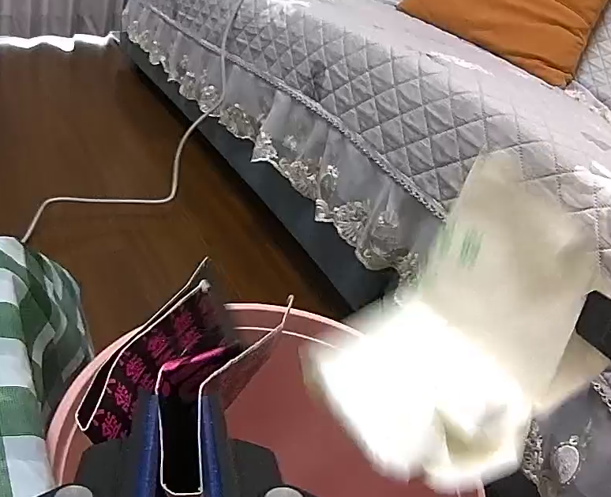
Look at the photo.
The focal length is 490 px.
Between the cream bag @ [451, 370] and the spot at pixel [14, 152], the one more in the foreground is the cream bag @ [451, 370].
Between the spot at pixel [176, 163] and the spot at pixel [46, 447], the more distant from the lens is the spot at pixel [176, 163].
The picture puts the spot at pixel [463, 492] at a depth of 26.1 centimetres.
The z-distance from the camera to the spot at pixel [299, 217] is 78.8 centimetres.
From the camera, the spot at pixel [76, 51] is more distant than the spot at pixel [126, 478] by 151.2 centimetres.
